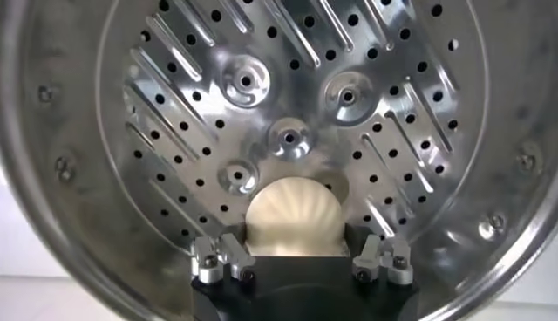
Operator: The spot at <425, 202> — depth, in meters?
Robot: Roughly 0.227m
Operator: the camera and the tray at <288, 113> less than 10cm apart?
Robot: Nope
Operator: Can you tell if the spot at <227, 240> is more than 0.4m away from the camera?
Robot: Nope
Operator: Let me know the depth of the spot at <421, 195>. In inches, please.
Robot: Roughly 8.9in
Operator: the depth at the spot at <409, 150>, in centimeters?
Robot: Roughly 21.5cm
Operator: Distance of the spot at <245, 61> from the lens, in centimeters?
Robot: Roughly 19.4cm
